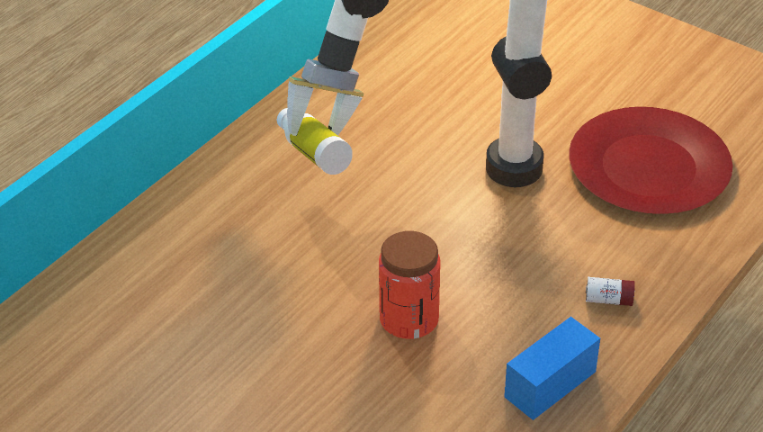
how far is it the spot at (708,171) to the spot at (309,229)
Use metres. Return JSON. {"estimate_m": 0.58}
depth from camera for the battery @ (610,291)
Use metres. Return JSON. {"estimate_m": 1.89}
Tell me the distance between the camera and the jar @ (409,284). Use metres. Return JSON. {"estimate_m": 1.79}
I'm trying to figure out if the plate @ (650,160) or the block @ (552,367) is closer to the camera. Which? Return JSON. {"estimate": "block"}
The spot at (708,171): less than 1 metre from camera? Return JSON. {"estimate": false}
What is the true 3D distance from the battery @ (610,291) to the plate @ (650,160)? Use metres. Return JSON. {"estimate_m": 0.30}
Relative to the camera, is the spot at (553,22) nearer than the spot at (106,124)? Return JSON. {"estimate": false}
